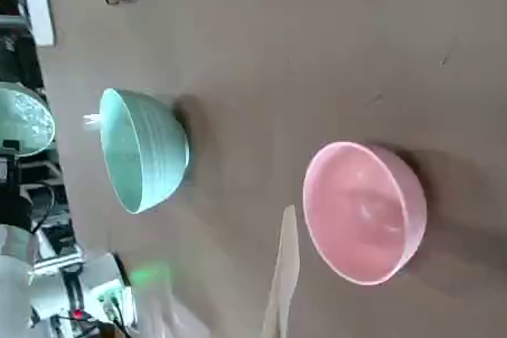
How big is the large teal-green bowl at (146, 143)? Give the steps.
Actual size ≈ 17.0 cm
Edges: (134, 92), (157, 204)
Apparent size = √((157 - 134)² + (204 - 92)²) = 114 px
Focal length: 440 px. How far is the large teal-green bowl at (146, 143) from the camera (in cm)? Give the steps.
Distance from the camera = focal length · actual size / apparent size = 440 · 17.0 / 114 = 65.6 cm
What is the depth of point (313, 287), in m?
0.515
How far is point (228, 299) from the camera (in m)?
0.710
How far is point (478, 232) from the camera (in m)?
0.329
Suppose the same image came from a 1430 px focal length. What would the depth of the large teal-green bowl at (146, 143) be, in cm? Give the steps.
Distance from the camera = focal length · actual size / apparent size = 1430 · 17.0 / 114 = 213.2 cm
